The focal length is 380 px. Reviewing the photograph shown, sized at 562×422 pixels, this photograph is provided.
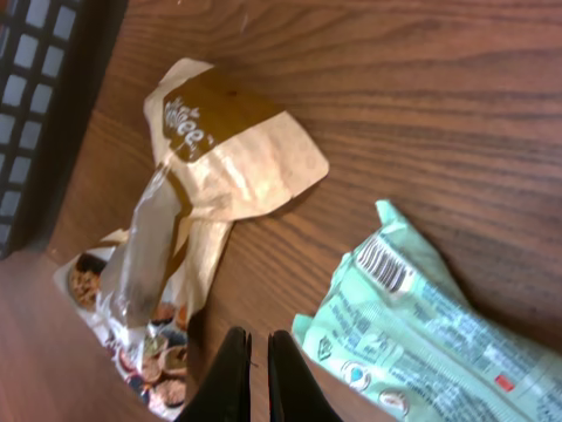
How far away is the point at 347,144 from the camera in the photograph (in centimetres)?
20.5

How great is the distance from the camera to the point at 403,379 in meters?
0.153

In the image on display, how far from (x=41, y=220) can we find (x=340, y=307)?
371mm

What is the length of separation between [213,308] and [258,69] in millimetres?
162

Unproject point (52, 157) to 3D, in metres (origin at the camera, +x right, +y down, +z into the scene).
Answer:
(-0.234, -0.054, 0.379)

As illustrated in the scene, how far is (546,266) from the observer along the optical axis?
0.480ft

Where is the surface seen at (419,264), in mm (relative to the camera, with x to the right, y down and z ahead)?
(58, 22, 161)

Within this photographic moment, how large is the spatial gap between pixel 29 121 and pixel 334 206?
31.0cm

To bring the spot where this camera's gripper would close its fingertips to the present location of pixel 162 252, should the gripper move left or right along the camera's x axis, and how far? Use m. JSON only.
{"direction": "left", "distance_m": 0.067}

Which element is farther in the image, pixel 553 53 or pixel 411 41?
pixel 411 41

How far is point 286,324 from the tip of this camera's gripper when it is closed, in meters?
0.123

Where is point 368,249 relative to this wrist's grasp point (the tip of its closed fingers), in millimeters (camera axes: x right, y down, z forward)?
(41, -18, 75)

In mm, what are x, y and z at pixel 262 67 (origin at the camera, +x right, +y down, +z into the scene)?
(-12, -95, 250)

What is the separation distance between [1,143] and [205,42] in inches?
8.34

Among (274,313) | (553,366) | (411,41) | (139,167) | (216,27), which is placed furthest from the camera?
(139,167)

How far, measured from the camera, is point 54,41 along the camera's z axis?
33.4 cm

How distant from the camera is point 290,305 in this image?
0.214m

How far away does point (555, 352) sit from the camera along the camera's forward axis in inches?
5.56

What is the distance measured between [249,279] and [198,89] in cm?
12.0

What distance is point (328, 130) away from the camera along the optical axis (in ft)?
0.701

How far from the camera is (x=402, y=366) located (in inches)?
6.02

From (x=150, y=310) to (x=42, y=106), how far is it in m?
0.253

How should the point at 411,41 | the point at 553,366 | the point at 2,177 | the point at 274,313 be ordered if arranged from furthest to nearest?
the point at 2,177, the point at 274,313, the point at 411,41, the point at 553,366

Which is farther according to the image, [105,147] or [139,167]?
[105,147]

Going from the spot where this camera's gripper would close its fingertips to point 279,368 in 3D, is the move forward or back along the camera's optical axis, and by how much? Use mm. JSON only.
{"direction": "back", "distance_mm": 23}

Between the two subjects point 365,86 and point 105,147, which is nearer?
point 365,86

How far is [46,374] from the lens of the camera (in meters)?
0.388
